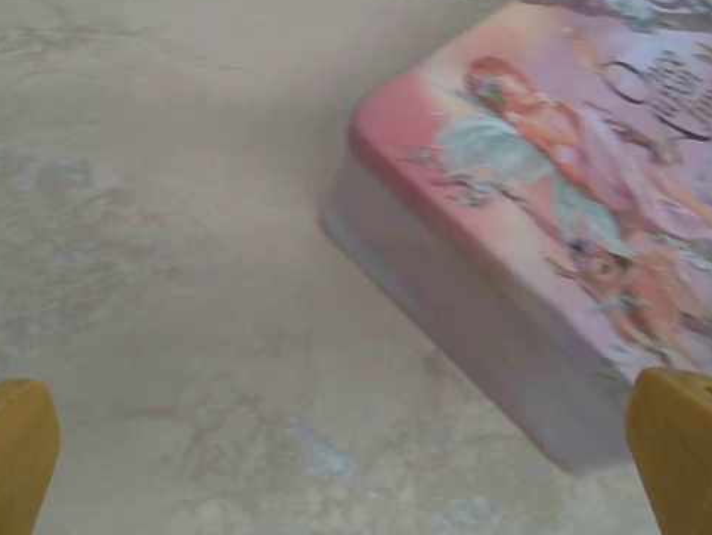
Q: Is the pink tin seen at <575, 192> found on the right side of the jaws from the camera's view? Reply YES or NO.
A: YES
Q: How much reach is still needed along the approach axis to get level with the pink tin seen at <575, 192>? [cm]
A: 13.9 centimetres
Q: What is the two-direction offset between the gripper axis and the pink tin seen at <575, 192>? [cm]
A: 9.7 centimetres right, then 3.1 centimetres down
